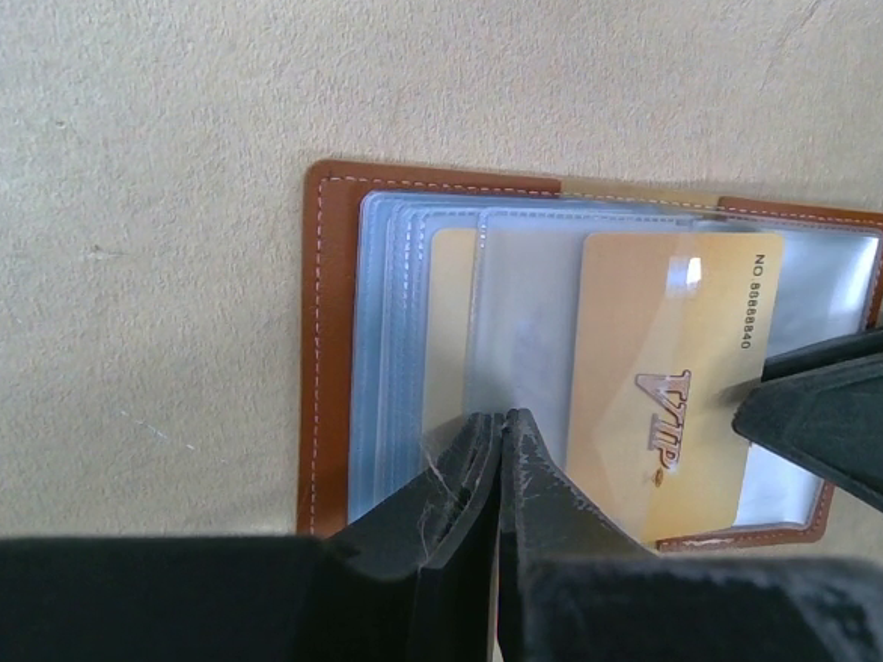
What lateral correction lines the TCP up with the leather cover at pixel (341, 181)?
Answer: 3.3 cm to the left
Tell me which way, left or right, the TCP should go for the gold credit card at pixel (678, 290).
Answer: right
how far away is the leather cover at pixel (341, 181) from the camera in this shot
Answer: 13.7 cm
